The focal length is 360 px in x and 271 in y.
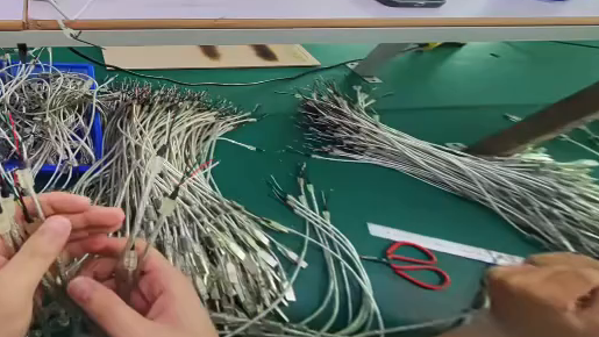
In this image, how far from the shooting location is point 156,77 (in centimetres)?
86.8

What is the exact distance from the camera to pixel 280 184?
87.4 centimetres

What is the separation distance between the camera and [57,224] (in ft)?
0.732

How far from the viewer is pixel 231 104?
94.4 cm

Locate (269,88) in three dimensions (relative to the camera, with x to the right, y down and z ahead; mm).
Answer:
(-38, -258, 1049)

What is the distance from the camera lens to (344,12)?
486 millimetres

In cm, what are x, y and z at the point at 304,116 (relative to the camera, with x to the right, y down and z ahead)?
(3.1, -15.6, 101.2)

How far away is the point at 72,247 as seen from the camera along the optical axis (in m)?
0.268

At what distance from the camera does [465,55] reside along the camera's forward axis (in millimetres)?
1712

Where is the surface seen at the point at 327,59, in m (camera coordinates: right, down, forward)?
(0.117, -0.420, 1.244)

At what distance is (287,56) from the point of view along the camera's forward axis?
3.922 ft

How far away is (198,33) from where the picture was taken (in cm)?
39.0
